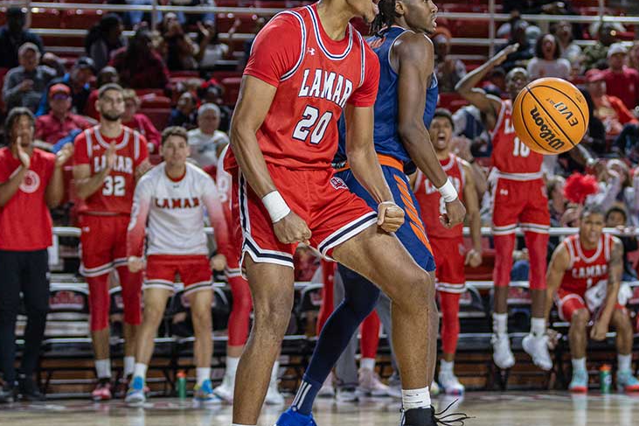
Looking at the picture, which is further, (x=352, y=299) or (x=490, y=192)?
(x=490, y=192)

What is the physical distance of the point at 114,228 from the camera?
1098cm

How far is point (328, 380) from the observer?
11.1 metres

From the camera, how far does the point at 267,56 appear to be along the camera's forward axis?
17.8ft

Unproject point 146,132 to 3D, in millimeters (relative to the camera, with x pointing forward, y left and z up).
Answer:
(12901, 1475, 686)

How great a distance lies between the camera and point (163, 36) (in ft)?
50.4

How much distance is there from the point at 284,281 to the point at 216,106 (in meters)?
7.84

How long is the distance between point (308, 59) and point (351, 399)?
525cm

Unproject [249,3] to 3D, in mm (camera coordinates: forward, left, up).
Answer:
(17326, 805, 2403)

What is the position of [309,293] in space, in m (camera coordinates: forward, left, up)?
(11.59, 0.08, -0.62)

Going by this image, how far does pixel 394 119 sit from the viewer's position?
6.69 m

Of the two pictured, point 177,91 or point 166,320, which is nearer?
point 166,320

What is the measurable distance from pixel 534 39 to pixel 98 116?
221 inches

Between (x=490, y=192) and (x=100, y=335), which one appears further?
(x=490, y=192)

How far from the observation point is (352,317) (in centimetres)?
650

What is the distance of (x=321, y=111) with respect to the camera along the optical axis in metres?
5.59

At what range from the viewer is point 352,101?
18.8 ft

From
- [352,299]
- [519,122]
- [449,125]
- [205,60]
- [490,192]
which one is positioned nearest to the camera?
[352,299]

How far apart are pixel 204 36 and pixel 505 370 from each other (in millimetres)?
5498

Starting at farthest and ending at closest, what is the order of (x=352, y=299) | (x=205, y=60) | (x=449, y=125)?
1. (x=205, y=60)
2. (x=449, y=125)
3. (x=352, y=299)

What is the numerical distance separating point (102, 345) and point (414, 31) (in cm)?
495

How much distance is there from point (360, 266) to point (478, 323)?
265 inches

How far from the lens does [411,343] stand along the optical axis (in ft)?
18.9
